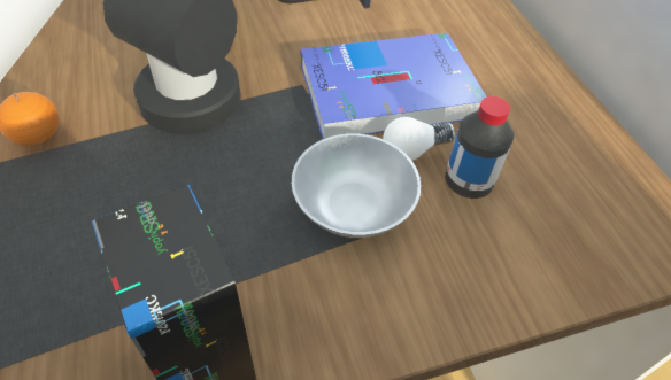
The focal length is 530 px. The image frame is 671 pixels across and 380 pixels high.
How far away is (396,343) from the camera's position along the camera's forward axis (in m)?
0.506

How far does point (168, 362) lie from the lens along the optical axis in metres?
0.372

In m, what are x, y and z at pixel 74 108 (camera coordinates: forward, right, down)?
(0.680, -0.332, -0.104)

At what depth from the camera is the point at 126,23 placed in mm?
569

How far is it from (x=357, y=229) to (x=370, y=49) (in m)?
0.280

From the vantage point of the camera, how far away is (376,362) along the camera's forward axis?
495 mm

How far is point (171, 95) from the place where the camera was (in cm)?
64.2

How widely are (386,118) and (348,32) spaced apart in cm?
21.3

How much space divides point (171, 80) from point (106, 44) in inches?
8.41

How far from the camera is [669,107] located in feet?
2.095

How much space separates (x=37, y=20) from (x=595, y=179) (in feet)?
1.944

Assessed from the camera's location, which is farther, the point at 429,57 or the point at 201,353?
the point at 429,57

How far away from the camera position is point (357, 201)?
599 mm

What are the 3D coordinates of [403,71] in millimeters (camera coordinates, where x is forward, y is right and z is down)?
(700, 91, -157)

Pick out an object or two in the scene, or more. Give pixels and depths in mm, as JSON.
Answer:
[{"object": "bowl", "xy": [355, 185], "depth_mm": 613}, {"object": "bulb", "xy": [417, 136], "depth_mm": 607}, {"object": "box", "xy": [177, 299], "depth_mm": 331}, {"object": "bottle", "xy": [480, 149], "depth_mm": 551}]

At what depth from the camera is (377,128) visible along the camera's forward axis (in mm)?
666
